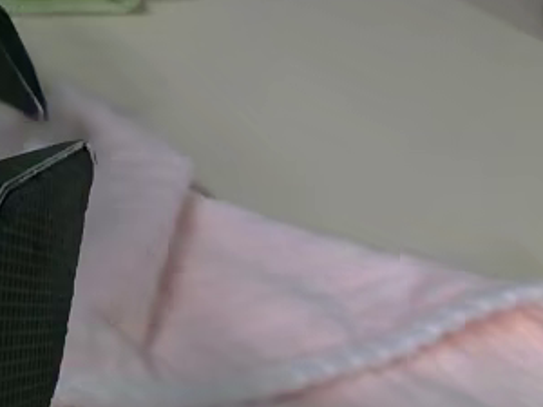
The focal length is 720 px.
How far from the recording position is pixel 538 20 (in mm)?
569

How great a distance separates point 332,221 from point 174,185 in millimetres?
68

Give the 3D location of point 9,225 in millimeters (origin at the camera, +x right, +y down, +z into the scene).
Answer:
(-27, 2, 74)

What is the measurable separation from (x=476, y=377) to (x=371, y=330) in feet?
0.122

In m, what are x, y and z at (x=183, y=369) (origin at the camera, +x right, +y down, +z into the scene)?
(-0.026, 0.049, 0.222)

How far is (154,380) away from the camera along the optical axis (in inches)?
8.16

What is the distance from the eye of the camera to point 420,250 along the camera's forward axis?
0.963ft

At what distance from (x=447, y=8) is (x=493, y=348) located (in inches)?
14.50

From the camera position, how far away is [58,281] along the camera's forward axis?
0.088 m

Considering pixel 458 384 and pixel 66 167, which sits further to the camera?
pixel 458 384

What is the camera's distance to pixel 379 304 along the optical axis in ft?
0.848

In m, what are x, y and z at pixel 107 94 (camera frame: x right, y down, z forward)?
(-0.081, -0.054, 0.352)

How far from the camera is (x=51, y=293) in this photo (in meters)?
0.085

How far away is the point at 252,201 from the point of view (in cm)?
30.0

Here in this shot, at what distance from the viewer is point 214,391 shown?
0.691 ft

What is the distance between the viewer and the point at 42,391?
8.3 cm

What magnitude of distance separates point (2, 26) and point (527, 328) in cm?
20.5

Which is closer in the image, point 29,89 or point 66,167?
point 66,167

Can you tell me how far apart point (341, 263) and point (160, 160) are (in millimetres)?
81
